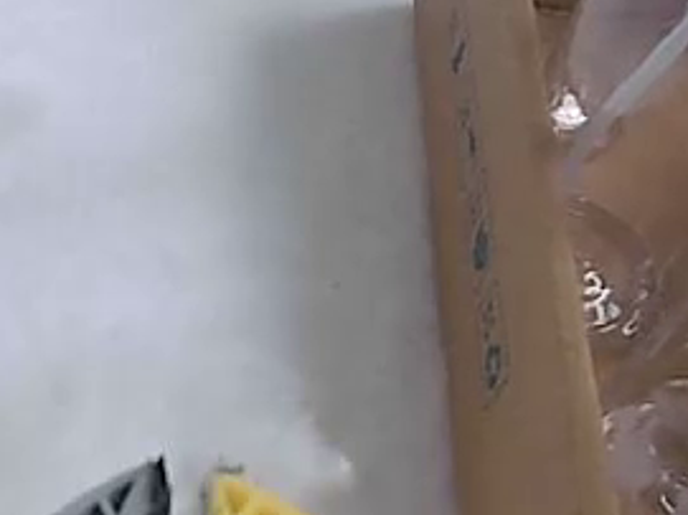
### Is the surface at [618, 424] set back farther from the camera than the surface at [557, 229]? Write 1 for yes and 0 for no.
1

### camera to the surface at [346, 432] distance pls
Somewhere near 8 inches.

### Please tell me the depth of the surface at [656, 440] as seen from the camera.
Roughly 9 inches from the viewpoint.

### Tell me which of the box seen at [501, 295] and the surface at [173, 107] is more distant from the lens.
The surface at [173, 107] is further away.

